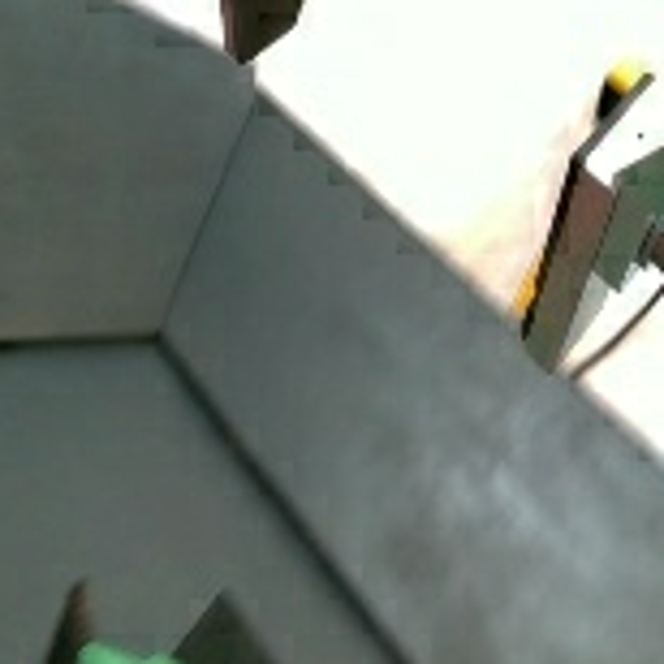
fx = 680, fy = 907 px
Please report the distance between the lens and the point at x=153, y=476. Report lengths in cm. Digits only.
43.6

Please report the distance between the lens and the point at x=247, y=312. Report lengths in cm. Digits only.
54.3

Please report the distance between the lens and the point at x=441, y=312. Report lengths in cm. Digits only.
53.1

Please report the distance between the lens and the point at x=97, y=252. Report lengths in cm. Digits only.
49.8

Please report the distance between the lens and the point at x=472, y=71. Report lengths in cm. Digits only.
65.7

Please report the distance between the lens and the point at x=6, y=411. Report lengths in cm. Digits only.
40.5

